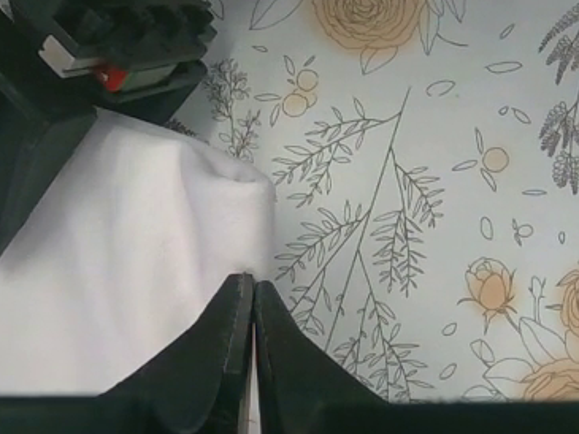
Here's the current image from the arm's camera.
- What's farther from the viewpoint: pixel column 443, row 87 or pixel column 126, row 125?
- pixel column 443, row 87
- For this image, is pixel column 154, row 279 less than 0.3 m away from the camera? Write 1 for yes and 0 for no.
- 1
- depth from camera for pixel column 178, row 79
- 0.20 m
- Measure how far pixel column 178, row 79 and pixel column 111, row 163 are from each other.
- 0.04 m
- Pixel column 111, row 163 or pixel column 200, row 358: which one is nearer the camera?
- pixel column 200, row 358
- What's the z-distance of pixel column 168, row 192 from the camera?
- 0.17 m
